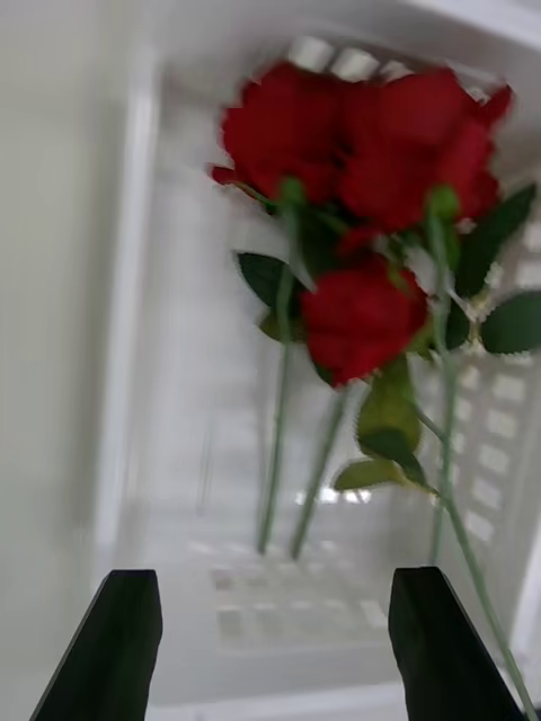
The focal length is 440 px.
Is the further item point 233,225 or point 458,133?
point 233,225

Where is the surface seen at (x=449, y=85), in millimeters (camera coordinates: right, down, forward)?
(87, -131, 207)

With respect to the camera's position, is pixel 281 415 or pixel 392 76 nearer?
pixel 392 76

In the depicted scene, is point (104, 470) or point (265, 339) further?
point (265, 339)

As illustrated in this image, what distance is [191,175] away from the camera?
280mm

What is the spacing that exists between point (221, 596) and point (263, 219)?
0.832ft

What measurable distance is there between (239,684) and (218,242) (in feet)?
0.850

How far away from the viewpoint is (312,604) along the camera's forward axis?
300mm

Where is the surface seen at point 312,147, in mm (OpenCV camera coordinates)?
(25, -112, 229)

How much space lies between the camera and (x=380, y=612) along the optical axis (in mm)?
303

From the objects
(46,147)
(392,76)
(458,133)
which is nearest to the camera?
(458,133)

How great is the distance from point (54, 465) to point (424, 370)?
277 mm

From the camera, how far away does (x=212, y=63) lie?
244 millimetres

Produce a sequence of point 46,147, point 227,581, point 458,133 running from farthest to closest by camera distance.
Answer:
point 227,581 > point 46,147 > point 458,133

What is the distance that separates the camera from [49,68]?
25.9 centimetres

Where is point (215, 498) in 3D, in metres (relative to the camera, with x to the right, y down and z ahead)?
(-0.035, 0.099, 0.319)

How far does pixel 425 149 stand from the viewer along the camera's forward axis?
0.215 m

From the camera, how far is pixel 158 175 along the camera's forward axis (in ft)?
0.902

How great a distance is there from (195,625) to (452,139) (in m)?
0.304

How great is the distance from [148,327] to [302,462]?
14.9cm

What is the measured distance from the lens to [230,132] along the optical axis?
23.5 cm

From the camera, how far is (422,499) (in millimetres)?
356

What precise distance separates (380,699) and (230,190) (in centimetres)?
31.8
